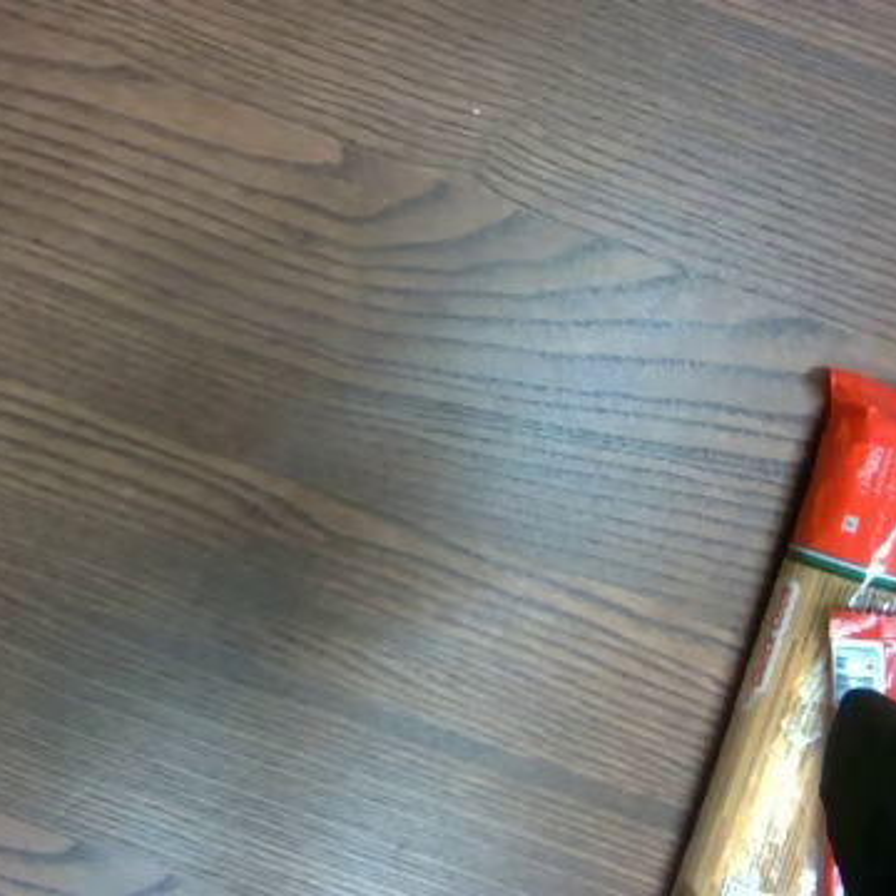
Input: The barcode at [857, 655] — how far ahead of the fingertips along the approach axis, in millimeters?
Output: 141 mm.
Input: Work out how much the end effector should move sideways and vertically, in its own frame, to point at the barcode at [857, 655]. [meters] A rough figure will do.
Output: 0.16 m right, 0.11 m down.
